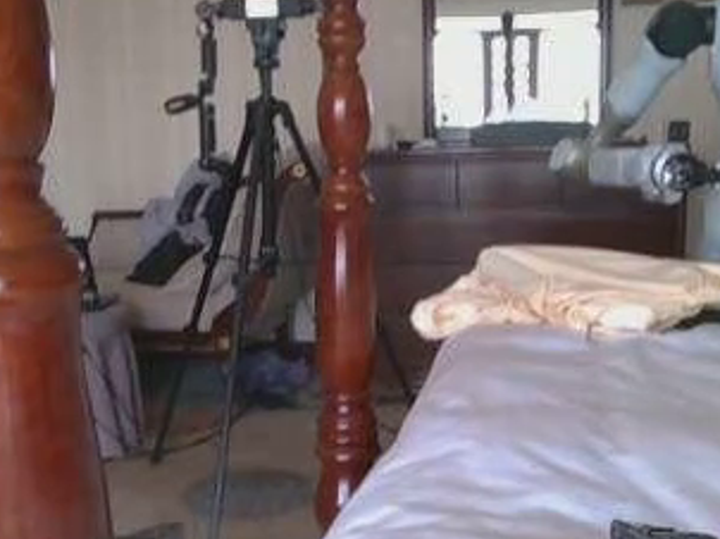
Operator: Give me the depth of the tripod @ (258,218).
Robot: approximately 8.1 feet
Operator: What depth does the camera see the spot at pixel (36,27) at?
Robot: approximately 1.7 feet
Operator: The spot at pixel (435,27) or the spot at pixel (27,502), farther from camera?
Robot: the spot at pixel (435,27)
Operator: Estimate the real-world distance between the tripod @ (258,218) and the spot at pixel (175,239).
Robot: approximately 3.9 feet
Operator: Could you estimate how far the spot at pixel (91,206) is from the camera?
Robot: approximately 13.3 feet
